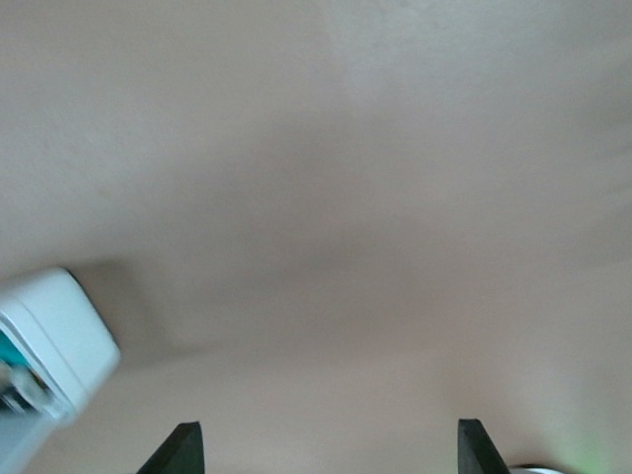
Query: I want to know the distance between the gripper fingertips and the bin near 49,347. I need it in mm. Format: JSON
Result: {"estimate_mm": 444}
